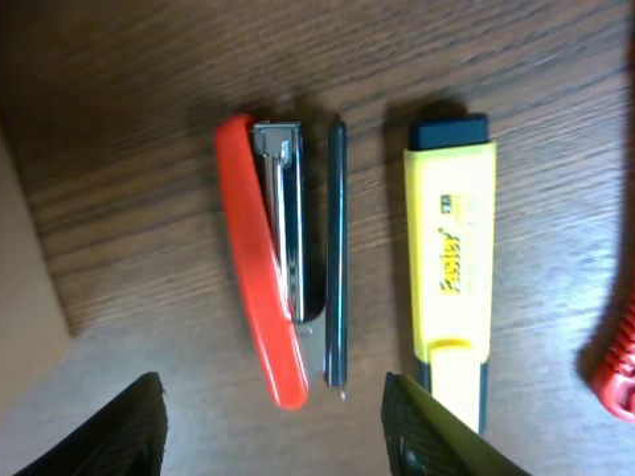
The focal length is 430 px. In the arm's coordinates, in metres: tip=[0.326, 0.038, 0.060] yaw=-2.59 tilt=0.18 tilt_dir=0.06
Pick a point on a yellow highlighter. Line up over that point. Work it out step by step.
Yellow highlighter: pixel (449, 154)
Where the gripper would land: (303, 285)
Gap right in the image ≈ 0.041 m
Gap up in the image ≈ 0.045 m
Image right, in the arm's axes = (cos(yaw), sin(yaw)) = (cos(-2.59), sin(-2.59)) = (-0.852, -0.524)
Image up, in the arm's axes = (-sin(yaw), cos(yaw)) = (0.524, -0.852)
Move = gap right × image right + gap up × image up = 0.041 × (-0.852, -0.524) + 0.045 × (0.524, -0.852) = (-0.011, -0.060) m
New position = tip + move = (0.326, 0.038) + (-0.011, -0.060) = (0.315, -0.022) m
Distance to move = √((-0.011)² + (-0.060)²) = 0.061 m
Lined up before moving (within 0.02 m)? 0.061 ≥ 0.02, so no
